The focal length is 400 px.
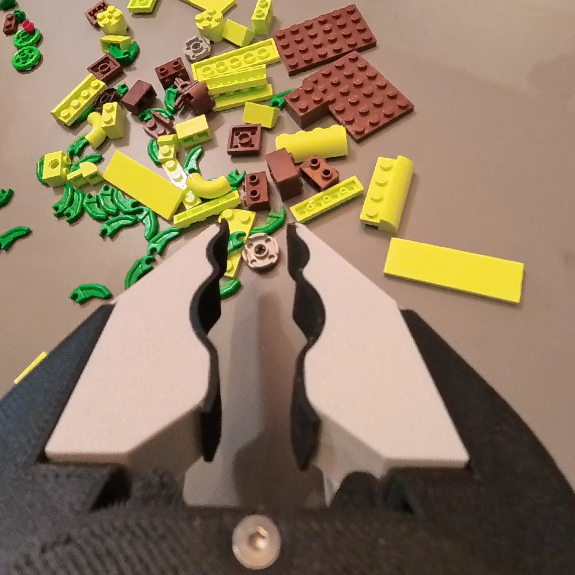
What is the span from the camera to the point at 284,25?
0.729 feet

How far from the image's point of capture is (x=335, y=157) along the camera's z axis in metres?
0.188

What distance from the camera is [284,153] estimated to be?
6.82 inches

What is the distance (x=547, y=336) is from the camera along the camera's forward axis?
0.152 metres

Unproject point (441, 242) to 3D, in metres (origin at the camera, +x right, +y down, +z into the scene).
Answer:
(0.061, -0.019, 0.168)

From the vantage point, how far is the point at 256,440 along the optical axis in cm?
15.1

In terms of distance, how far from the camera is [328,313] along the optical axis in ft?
0.308

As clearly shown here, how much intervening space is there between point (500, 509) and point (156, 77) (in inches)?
9.64

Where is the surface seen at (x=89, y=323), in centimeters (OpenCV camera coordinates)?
(-4.4, 0.8, 8.6)

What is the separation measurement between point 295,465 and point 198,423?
0.286 ft

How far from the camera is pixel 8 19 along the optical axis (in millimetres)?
250

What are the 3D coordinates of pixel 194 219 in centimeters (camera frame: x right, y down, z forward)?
(-4.3, -3.2, 17.9)

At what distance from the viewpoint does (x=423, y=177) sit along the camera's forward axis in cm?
17.9

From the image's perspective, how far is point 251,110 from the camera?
19.5cm
